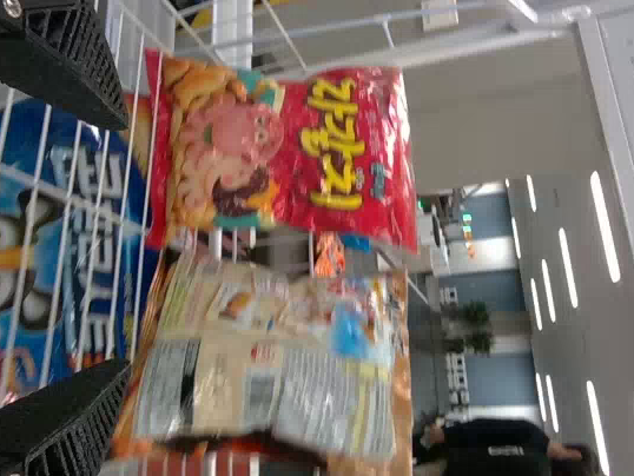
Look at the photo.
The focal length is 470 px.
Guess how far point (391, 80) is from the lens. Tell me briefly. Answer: About 41.9 centimetres.
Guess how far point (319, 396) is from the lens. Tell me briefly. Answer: About 29.7 centimetres.
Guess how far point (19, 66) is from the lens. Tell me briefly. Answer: About 11.9 centimetres.
